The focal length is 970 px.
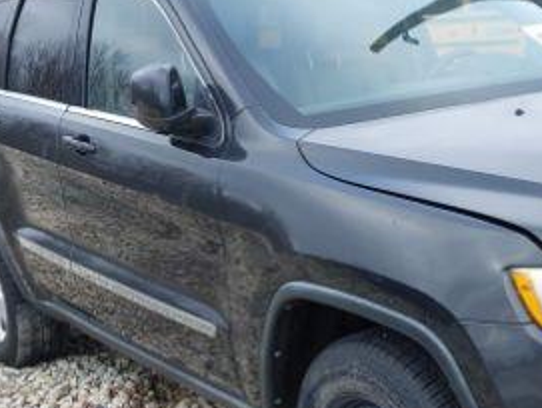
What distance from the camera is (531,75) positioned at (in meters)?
3.34

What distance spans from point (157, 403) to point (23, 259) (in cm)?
87

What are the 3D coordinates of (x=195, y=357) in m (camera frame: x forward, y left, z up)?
(3.31, 0.26, -0.52)

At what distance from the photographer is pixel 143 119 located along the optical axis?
3.05m

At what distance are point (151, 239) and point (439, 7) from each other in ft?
4.36

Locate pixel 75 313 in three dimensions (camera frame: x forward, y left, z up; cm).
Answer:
(415, 81, -46)

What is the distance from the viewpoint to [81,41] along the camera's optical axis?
3.95 m

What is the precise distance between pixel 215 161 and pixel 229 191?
0.13 m

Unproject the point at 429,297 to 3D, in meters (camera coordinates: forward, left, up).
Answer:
(2.21, -0.36, -0.21)

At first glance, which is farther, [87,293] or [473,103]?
[87,293]

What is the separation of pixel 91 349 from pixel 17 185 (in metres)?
1.13

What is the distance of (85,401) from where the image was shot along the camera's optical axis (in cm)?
447

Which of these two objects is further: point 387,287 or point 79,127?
point 79,127

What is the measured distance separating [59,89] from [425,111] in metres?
1.70

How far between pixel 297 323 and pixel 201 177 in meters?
0.56

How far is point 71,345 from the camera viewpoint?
505cm

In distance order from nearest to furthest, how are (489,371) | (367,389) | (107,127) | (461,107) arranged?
(489,371) < (367,389) < (461,107) < (107,127)

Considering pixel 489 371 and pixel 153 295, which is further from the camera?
pixel 153 295

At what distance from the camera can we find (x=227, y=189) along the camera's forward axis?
2.91 meters

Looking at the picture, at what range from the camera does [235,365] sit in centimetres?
306

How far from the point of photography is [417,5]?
3.54m

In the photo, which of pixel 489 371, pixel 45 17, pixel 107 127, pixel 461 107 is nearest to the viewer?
pixel 489 371

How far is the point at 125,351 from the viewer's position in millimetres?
3821
